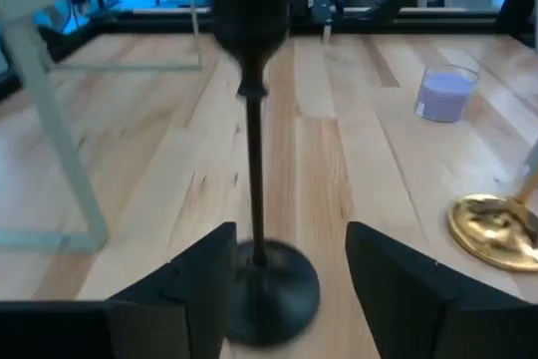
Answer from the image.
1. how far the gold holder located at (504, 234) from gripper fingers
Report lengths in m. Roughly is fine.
0.17
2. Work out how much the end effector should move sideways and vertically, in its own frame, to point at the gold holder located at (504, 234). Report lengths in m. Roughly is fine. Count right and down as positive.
[0.14, 0.05]
